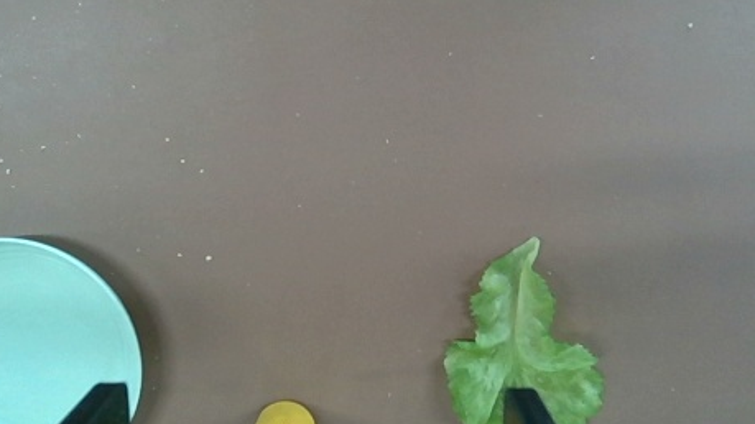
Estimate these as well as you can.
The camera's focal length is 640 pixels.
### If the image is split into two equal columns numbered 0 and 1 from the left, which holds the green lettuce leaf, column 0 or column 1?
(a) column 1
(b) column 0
a

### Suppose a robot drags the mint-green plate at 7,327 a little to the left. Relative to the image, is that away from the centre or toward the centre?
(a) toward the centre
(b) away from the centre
b

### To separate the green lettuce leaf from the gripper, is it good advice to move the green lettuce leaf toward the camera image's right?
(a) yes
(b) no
a

